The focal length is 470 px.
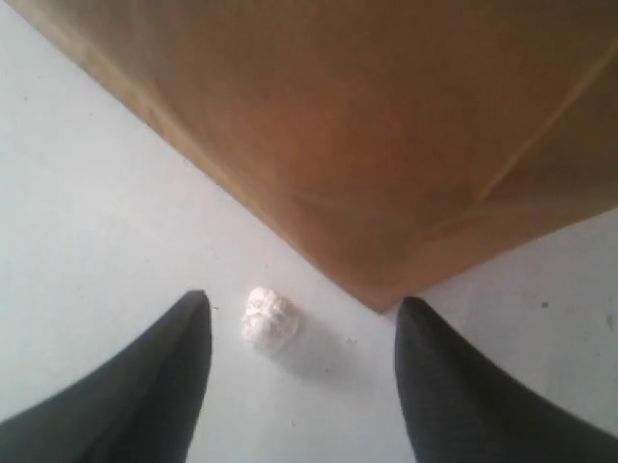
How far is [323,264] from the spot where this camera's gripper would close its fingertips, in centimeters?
3.7

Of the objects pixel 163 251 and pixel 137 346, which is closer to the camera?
pixel 137 346

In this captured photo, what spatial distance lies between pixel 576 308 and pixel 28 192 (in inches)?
7.78

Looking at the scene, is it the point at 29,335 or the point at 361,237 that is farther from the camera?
the point at 29,335

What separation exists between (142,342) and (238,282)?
7.6cm

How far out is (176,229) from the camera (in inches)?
6.68

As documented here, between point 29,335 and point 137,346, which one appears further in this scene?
point 29,335

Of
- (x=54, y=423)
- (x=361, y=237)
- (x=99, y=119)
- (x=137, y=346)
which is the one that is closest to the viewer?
(x=54, y=423)

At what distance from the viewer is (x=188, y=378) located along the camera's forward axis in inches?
3.65

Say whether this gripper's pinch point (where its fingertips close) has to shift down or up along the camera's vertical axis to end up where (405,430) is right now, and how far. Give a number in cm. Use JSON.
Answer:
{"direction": "down", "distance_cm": 3.5}

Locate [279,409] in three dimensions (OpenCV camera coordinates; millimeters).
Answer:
(-9, 63, 151)

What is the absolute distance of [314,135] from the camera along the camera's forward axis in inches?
3.86

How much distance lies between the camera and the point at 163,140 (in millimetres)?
181

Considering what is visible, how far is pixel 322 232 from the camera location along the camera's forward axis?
0.13 meters

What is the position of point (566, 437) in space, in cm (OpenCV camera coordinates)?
(3.6, 3.2, 6.8)

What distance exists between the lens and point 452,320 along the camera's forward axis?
163mm

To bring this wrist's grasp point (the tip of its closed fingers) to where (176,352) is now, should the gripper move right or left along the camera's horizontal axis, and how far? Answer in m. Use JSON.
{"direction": "left", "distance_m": 0.025}

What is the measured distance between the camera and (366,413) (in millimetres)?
152

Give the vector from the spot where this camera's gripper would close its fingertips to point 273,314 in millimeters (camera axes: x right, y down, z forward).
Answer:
(-13, 1, 39)

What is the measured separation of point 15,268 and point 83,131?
55 mm

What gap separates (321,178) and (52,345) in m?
0.11

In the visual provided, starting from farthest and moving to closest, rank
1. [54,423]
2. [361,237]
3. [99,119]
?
[99,119], [361,237], [54,423]

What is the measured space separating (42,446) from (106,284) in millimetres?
113

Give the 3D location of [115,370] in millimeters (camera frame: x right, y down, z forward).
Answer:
(-31, 26, 78)

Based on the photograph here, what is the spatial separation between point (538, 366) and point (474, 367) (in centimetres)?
8.7

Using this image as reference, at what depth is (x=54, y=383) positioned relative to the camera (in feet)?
0.50

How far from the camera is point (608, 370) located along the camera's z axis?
15.9cm
